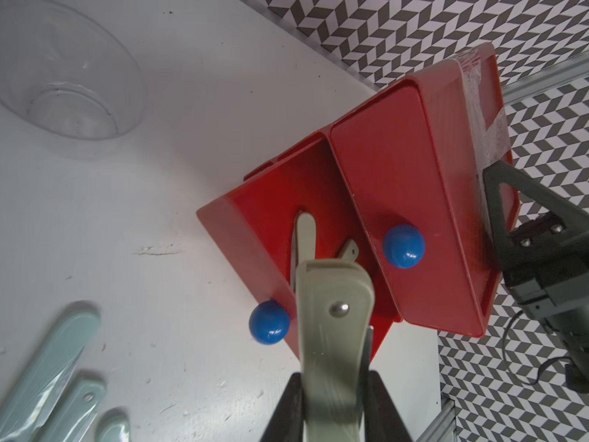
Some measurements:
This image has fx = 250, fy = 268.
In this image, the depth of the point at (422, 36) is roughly 42cm.
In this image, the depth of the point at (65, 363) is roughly 20cm.
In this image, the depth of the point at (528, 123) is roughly 52cm.
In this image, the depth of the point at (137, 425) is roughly 23cm.
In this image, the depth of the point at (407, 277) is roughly 20cm.
